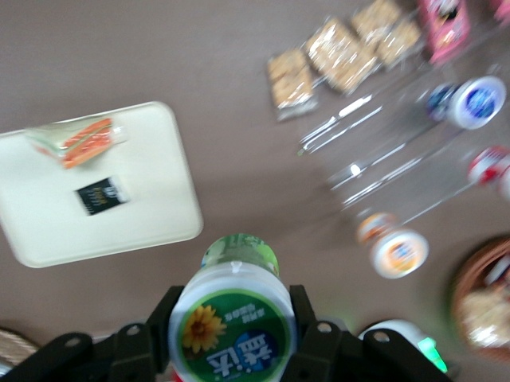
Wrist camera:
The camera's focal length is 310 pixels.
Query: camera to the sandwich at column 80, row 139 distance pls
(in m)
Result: 0.487 metres
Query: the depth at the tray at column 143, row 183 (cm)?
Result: 58.0 centimetres
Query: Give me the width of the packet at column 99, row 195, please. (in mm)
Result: 54 millimetres
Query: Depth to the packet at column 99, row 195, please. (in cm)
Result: 57.5 centimetres
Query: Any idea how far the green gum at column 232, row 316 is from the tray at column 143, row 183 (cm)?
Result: 50.9 centimetres
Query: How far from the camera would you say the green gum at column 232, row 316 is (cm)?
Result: 12.0 centimetres
